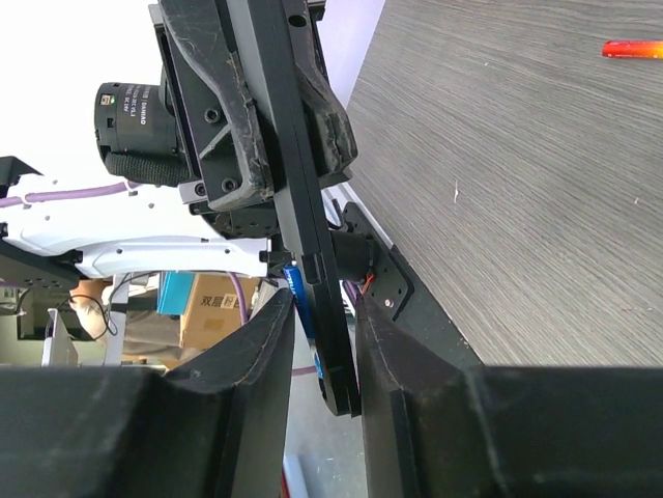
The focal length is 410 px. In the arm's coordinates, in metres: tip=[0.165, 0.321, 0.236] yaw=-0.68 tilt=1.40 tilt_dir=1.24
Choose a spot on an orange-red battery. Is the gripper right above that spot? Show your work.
Orange-red battery: pixel (620, 49)
Spot straight below the gripper: (651, 330)
Offset right in the image: about 0.028 m (measured parallel to the ground, though from here the point appears left of the landing spot)
Offset up in the image: about 0.183 m
Image right, in the arm's axes = (cos(yaw), sin(yaw)) = (cos(-0.68), sin(-0.68)) = (0.778, -0.629)
Image up, in the arm's axes = (-sin(yaw), cos(yaw)) = (0.629, 0.778)
Move = offset right * image right + offset up * image up = 0.028 * (0.778, -0.629) + 0.183 * (0.629, 0.778) = (0.137, 0.125) m
Target = tip + move = (0.165, 0.321) + (0.137, 0.125) = (0.302, 0.446) m
Length of the move = sqrt(0.137^2 + 0.125^2) = 0.185 m
Lined up (within 0.02 m)? 0.185 >= 0.02, so no
